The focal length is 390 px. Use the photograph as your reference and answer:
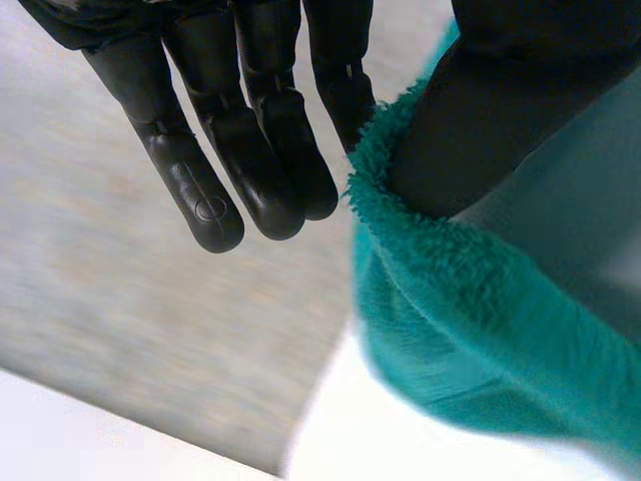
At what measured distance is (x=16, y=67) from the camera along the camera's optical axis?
0.554 m

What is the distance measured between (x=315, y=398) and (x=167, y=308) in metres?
0.277

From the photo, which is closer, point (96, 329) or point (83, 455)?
point (83, 455)

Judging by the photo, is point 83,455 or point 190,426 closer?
point 83,455

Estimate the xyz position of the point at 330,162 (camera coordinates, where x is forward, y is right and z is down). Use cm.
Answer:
(62.4, 1.4, -12.8)

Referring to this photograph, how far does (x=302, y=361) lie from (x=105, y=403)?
0.309 meters

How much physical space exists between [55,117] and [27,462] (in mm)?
459

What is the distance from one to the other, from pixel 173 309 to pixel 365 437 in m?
0.347

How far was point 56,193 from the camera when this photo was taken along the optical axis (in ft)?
1.873

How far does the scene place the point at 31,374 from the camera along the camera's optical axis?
0.582m

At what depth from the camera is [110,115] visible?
574 millimetres

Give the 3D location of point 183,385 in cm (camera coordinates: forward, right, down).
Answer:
(61.3, -21.5, 22.2)

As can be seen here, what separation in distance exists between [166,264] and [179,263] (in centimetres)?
1.9

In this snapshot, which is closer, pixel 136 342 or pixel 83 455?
pixel 83 455

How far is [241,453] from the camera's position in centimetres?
63.1

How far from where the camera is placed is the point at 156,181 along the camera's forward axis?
589 millimetres

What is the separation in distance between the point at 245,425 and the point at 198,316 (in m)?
0.194

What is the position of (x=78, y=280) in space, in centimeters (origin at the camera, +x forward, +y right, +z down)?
(58.2, -36.2, 5.4)

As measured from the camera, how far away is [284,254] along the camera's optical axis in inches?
24.45

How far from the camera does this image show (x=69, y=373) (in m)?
0.589

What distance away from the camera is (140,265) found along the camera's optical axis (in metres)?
0.593
